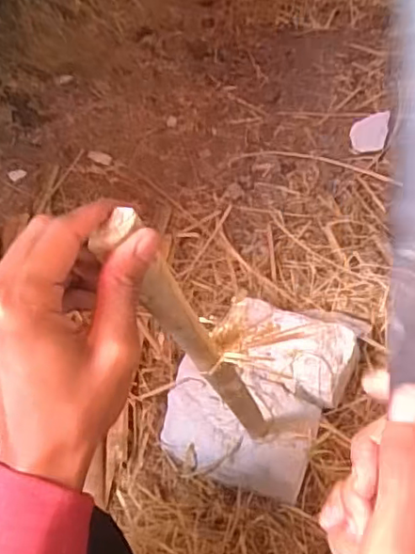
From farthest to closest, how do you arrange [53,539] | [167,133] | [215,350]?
[167,133] → [215,350] → [53,539]

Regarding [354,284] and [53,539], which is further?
[354,284]

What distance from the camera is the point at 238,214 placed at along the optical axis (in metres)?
1.08

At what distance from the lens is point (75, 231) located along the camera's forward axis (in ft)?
0.87

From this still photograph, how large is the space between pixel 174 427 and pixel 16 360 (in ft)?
1.76

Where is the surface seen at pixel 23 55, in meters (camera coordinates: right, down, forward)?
(-0.409, -0.486, 1.365)

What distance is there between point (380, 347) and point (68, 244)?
0.66 metres

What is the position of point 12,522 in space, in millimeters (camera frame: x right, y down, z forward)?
(-87, 110, 250)

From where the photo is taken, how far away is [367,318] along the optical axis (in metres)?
0.88

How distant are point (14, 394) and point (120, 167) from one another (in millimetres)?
944

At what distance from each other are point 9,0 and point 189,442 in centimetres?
118.5

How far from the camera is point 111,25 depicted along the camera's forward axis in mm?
1429

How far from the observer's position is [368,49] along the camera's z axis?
1.34 metres

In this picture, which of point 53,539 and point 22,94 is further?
point 22,94

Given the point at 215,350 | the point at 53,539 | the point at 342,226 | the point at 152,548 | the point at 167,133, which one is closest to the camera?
the point at 53,539

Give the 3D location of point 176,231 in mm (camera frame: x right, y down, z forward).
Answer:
(-55, -77, 1062)

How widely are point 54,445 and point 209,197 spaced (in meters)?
0.89

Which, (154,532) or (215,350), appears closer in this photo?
(215,350)

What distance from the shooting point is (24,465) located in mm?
256

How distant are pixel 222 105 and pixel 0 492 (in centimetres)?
109.6

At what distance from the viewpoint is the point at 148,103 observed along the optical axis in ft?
4.17

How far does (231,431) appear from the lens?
0.73 metres

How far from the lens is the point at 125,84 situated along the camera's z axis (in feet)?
4.30
